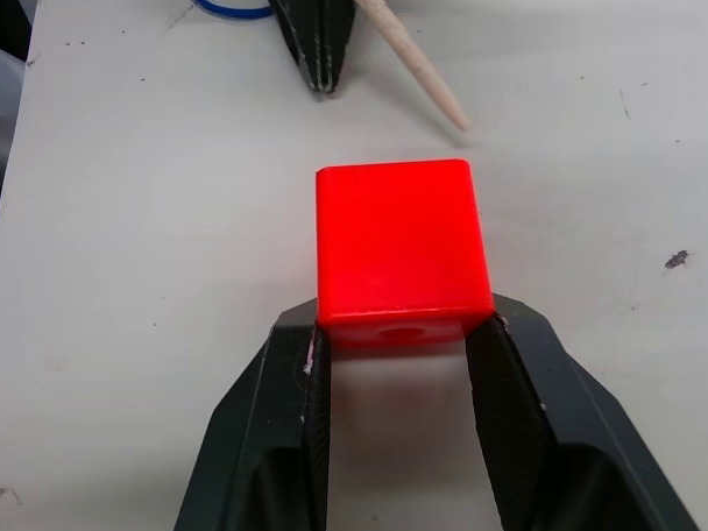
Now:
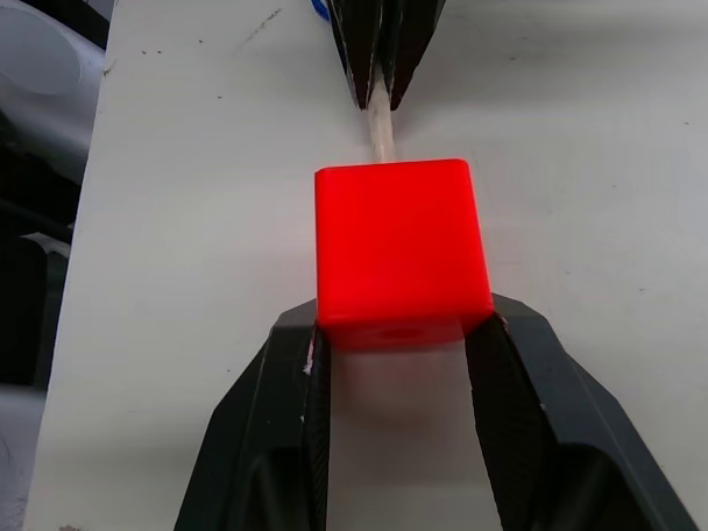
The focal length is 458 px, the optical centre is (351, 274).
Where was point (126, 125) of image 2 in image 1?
[50, 109]
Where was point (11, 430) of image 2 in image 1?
out of view
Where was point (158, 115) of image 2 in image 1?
[83, 99]
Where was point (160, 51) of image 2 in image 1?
[83, 42]
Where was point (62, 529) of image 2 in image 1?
out of view
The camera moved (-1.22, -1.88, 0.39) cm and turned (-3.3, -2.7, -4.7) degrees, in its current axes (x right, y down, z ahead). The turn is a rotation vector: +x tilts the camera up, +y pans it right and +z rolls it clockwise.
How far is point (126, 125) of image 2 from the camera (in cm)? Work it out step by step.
In image 1: (50, 109)
Lens distortion: small
Without the rotation = (50, 109) rotated by (3.3, 2.7, 4.7) degrees = (89, 60)
Shift in y = 60 − 125 = -65 px
Pixels from centre = 60 − 274 = -214 px
Depth = (focal length × move down − pixels from centre × move ahead) / shift = (458 × (-1.88) − (-214) × 0.39) / (-65) = (-861.04 − (-83.46)) / (-65) = -777.58 / (-65) = 12.0 cm
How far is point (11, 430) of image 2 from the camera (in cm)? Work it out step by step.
In image 1: out of view, so can't triangulate
Estimated depth ≈ 22.3 cm
